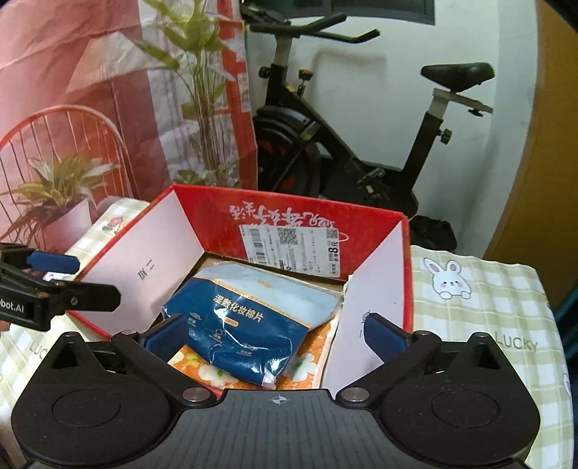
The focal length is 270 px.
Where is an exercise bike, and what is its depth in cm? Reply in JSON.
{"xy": [303, 158], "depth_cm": 102.6}
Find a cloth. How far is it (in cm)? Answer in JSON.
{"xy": [462, 297], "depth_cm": 33.1}
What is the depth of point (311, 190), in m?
1.117
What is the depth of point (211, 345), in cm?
24.6
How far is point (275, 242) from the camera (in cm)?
35.2
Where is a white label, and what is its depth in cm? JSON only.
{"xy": [302, 249], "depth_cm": 34.4}
